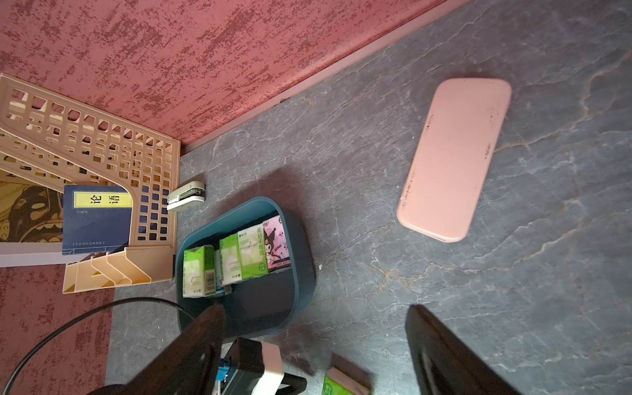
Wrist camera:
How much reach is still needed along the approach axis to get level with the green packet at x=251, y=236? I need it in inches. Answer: Looks like 8.9 in.
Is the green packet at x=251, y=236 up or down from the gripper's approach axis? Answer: Shift down.
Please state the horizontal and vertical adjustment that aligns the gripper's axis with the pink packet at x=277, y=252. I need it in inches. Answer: The gripper should go 2.0 in to the left and 5.0 in down.
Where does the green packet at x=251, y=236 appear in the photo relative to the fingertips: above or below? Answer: In the photo, the green packet at x=251, y=236 is above the fingertips.
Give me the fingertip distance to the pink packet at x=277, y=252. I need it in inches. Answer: The gap is 9.2 in.
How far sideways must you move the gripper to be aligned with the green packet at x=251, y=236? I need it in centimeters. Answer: About 10.0 cm to the left.
